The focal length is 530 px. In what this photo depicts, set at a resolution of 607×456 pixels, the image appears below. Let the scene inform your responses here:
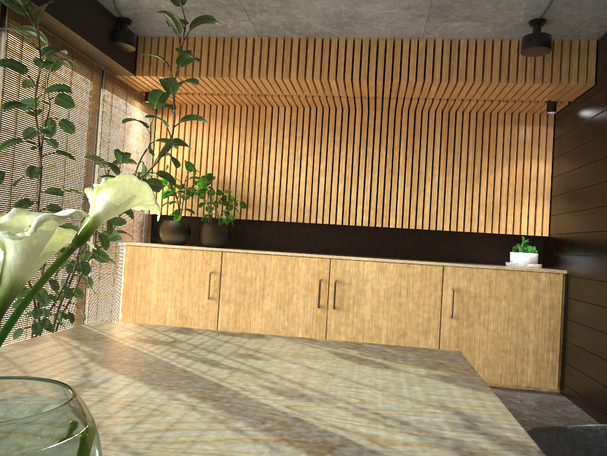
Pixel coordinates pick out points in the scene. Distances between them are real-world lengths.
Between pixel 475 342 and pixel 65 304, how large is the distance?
416 cm

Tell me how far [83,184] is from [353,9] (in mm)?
3080

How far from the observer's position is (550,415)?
15.3 feet

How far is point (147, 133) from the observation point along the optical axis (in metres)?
6.59

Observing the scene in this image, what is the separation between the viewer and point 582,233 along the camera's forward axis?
16.8ft

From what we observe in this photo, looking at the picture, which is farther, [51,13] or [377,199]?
[377,199]

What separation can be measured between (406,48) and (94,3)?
118 inches

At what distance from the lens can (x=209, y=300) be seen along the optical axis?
19.6 feet

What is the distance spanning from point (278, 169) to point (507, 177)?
8.97ft

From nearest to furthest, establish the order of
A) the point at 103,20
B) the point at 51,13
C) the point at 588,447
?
the point at 588,447 < the point at 51,13 < the point at 103,20

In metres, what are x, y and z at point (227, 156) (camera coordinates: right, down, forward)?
(-0.95, -0.90, 6.64)

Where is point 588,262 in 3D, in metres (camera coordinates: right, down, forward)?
(2.68, 0.32, 4.93)

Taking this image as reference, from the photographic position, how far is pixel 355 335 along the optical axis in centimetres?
575

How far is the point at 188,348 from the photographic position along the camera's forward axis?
218 centimetres

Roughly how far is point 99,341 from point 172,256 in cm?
392

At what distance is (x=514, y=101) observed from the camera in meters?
5.77

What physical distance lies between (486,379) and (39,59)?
16.4 feet

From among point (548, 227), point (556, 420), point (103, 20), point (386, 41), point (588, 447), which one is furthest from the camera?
point (548, 227)

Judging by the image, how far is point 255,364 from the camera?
1968 millimetres

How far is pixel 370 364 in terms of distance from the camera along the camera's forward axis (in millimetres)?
2087

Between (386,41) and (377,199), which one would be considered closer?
(386,41)

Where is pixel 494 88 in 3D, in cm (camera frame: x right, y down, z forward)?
(193, -141, 531)

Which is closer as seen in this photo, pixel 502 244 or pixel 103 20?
pixel 103 20
